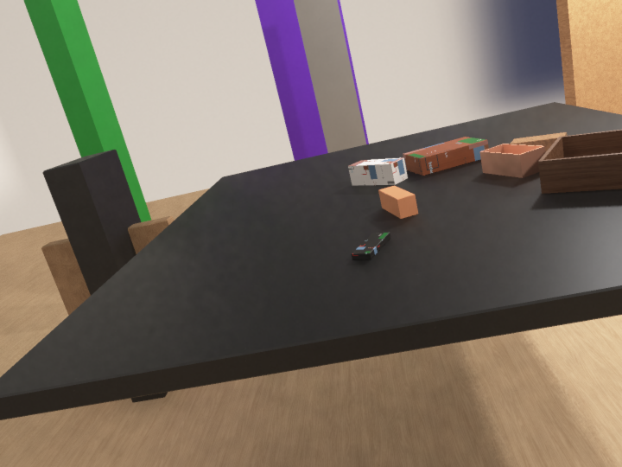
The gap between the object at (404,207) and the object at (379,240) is 82 millimetres.
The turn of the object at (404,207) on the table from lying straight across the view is 78 degrees.
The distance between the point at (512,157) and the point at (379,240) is 327 millimetres.
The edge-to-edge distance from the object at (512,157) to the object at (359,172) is 154 millimetres.
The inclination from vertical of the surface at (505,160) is 0 degrees.
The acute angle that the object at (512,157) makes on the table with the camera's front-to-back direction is 18 degrees.
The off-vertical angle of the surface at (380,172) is 0 degrees.
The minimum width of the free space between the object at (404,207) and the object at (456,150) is 178 millimetres.
